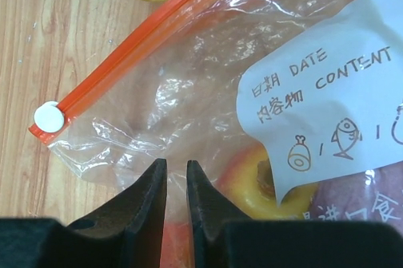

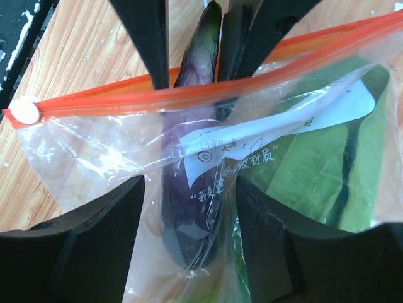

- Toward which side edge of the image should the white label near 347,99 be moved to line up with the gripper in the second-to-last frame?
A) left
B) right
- A
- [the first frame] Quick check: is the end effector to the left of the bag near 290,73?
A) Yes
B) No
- A
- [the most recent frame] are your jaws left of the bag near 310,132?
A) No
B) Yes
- B
